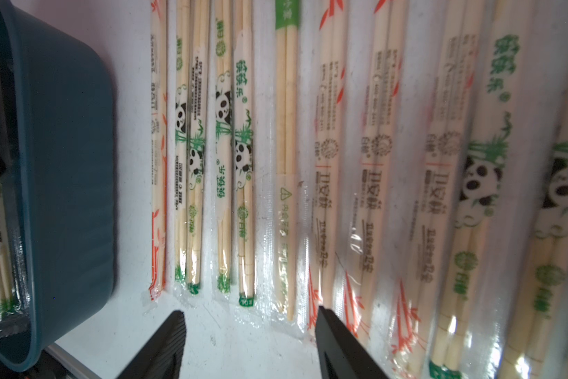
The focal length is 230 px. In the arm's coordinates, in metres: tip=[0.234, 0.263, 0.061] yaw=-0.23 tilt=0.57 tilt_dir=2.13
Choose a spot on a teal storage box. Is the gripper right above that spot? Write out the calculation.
Teal storage box: at (53, 73)
Going straight down, the gripper lands at: (289, 277)
Offset right in the image ≈ -0.139 m
Offset up in the image ≈ 0.114 m
Image right, in the arm's axes = (cos(yaw), sin(yaw)) = (cos(-0.23), sin(-0.23)) = (0.974, -0.228)
Image up, in the arm's axes = (-sin(yaw), cos(yaw)) = (0.228, 0.974)
Move = offset right * image right + offset up * image up = -0.139 * (0.974, -0.228) + 0.114 * (0.228, 0.974) = (-0.109, 0.143) m
Target = tip + move = (0.234, 0.263) + (-0.109, 0.143) = (0.125, 0.406) m
Distance to move = sqrt((-0.109)^2 + 0.143^2) = 0.180 m
Lined up (within 0.02 m)? 0.180 >= 0.02, so no
